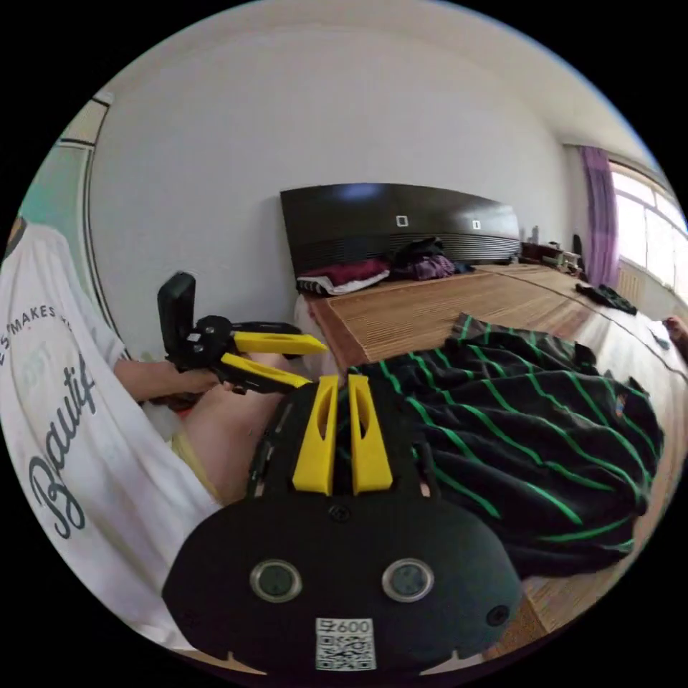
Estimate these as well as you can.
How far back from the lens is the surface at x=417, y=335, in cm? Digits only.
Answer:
48
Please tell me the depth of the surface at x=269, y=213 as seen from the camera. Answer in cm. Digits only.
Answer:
108
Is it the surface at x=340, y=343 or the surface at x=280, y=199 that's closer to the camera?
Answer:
surface at x=340, y=343
